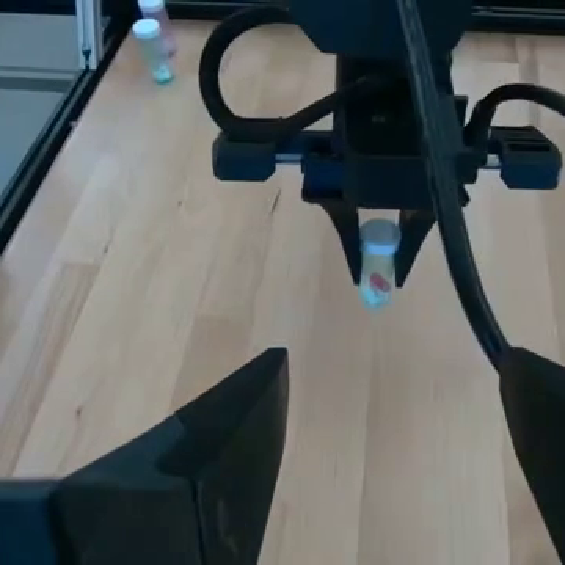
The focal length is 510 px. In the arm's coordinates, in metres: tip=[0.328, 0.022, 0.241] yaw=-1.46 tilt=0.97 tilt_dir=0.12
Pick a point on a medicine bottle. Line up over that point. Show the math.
Medicine bottle: at (377, 261)
Going straight down, the gripper lands at: (370, 542)
Gap right in the image ~ 0.006 m
Gap up in the image ~ 0.142 m
Image right, in the arm's axes = (cos(yaw), sin(yaw)) = (cos(-1.46), sin(-1.46)) = (0.111, -0.994)
Image up, in the arm's axes = (-sin(yaw), cos(yaw)) = (0.994, 0.111)
Move = gap right * image right + gap up * image up = 0.006 * (0.111, -0.994) + 0.142 * (0.994, 0.111) = (0.142, 0.010) m
New position = tip + move = (0.328, 0.022) + (0.142, 0.010) = (0.470, 0.032) m
Length of the move = sqrt(0.142**2 + 0.010**2) = 0.142 m
Already lined up (within 0.02 m)? 0.142 >= 0.02, so no
